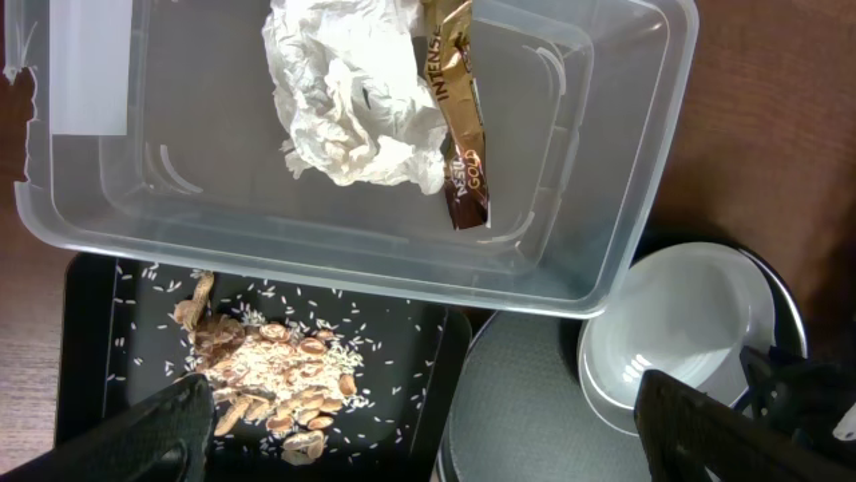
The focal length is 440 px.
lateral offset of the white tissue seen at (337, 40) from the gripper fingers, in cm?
left by 5.5 centimeters

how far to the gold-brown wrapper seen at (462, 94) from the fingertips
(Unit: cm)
approximately 22.8 centimeters

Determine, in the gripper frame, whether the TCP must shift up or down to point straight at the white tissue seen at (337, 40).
up

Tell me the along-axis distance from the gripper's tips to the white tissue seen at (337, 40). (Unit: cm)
approximately 21.7 centimeters

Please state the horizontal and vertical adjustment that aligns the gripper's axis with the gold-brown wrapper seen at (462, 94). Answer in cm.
right by 2.1 centimeters and up by 3.4 centimeters

